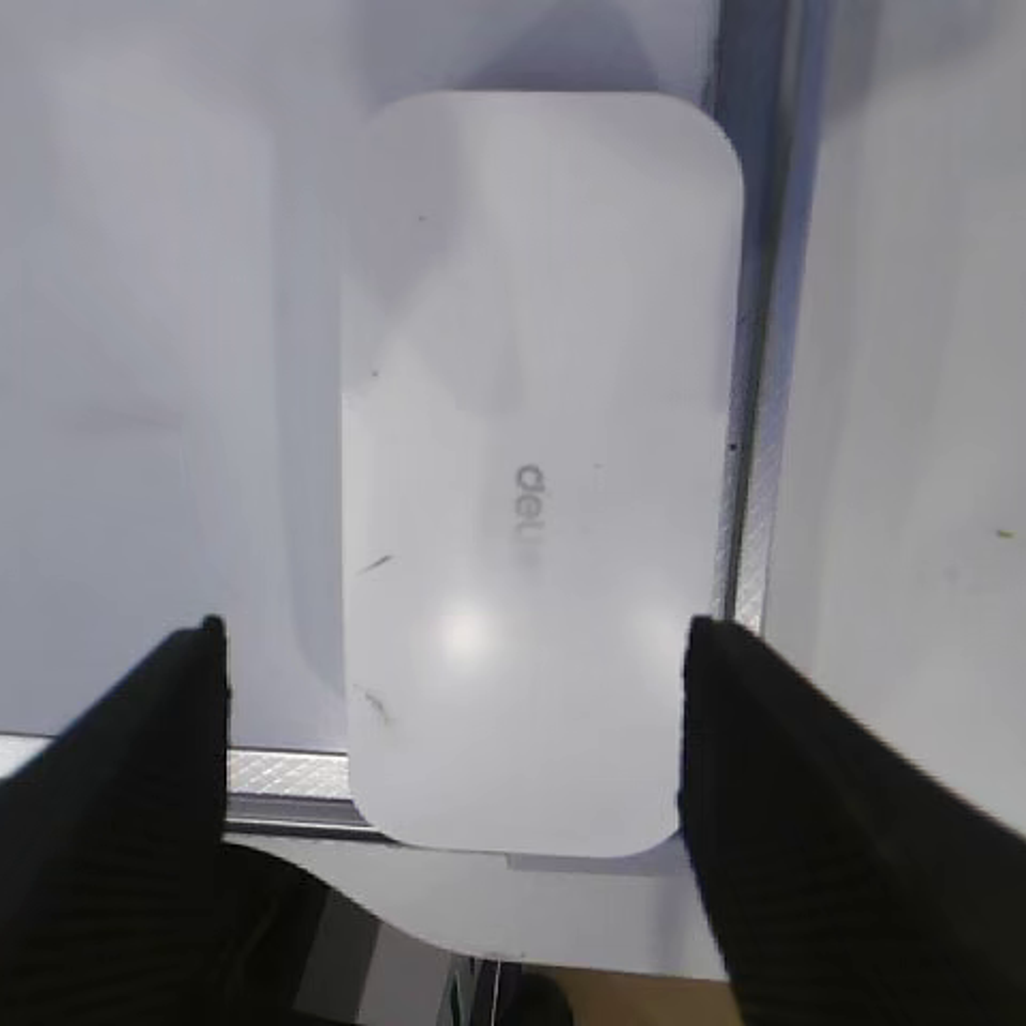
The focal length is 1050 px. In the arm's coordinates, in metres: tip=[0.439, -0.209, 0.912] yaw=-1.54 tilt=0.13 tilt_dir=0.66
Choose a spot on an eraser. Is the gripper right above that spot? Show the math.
Eraser: at (539, 473)
Going straight down, the gripper lands at: (464, 534)
Offset right in the picture ≈ 0.012 m
Offset up in the picture ≈ 0.011 m
Picture right, in the arm's axes = (cos(yaw), sin(yaw)) = (cos(-1.54), sin(-1.54)) = (0.031, -1.000)
Picture up, in the arm's axes = (-sin(yaw), cos(yaw)) = (1.000, 0.031)
Move = offset right · picture right + offset up · picture up = 0.012 · (0.031, -1.000) + 0.011 · (1.000, 0.031) = (0.011, -0.012) m
Goal = tip + move = (0.439, -0.209) + (0.011, -0.012) = (0.450, -0.221) m
Distance to move = √(0.011² + (-0.012)²) = 0.016 m
Lined up (within 0.02 m)? 0.016 < 0.02, so yes
